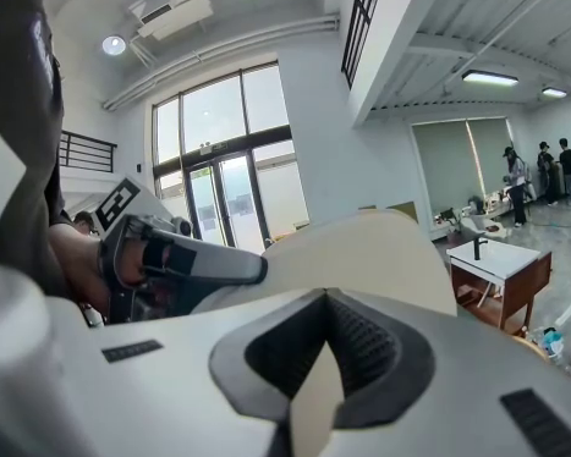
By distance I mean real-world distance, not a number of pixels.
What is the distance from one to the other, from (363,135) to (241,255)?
3.587 metres

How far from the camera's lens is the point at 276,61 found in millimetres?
3166

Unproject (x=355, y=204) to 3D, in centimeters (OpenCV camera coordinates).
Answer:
(124.7, -41.2, 313.1)

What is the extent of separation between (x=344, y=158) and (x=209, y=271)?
3.370 metres

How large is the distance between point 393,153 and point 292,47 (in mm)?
3170

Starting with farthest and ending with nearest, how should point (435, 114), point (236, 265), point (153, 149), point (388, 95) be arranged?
point (153, 149) → point (435, 114) → point (388, 95) → point (236, 265)

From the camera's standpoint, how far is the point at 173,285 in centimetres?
15.2

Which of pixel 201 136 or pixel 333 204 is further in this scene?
pixel 201 136

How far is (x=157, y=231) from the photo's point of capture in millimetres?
148

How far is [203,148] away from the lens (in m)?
3.674

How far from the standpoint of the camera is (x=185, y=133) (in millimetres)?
3789

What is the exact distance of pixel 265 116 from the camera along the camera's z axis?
11.194ft

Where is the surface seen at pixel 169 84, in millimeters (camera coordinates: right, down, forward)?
(-3009, -3261, 3420)

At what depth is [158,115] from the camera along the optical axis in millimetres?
3908

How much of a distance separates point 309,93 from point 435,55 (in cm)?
233.4

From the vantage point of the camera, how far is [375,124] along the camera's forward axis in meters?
2.841

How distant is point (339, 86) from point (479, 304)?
12.986ft

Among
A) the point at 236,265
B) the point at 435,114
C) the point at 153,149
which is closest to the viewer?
the point at 236,265

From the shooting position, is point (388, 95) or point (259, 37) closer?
point (388, 95)

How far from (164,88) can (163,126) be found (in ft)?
3.064

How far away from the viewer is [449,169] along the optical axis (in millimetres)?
2820

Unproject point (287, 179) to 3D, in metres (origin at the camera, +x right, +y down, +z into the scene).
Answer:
(0.032, -0.967, 3.548)

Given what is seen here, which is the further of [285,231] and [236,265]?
[285,231]
